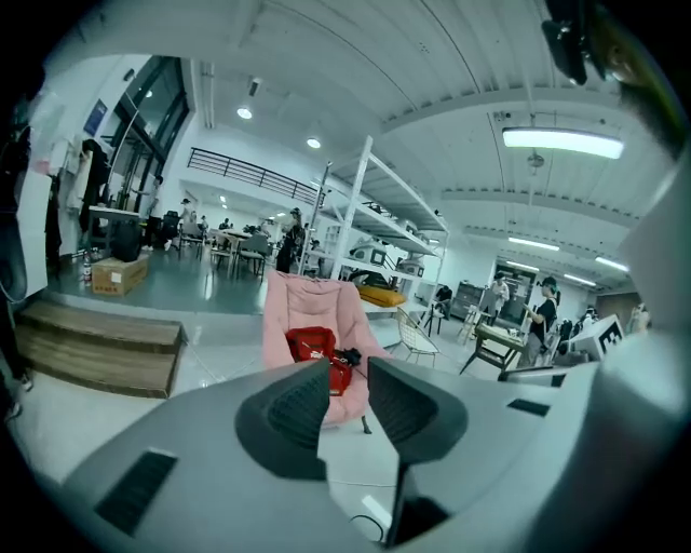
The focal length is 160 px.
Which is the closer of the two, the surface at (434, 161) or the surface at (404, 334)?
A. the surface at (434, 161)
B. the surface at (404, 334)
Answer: B
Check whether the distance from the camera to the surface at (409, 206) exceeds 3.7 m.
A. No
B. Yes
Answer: A
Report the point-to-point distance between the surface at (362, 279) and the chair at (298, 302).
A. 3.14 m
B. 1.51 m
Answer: B
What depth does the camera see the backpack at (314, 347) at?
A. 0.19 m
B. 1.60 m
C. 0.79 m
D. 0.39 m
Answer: C
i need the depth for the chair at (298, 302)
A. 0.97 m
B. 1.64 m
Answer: A
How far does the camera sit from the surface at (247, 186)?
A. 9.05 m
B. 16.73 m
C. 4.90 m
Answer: C
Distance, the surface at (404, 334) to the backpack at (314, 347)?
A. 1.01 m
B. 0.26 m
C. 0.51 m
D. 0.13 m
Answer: A
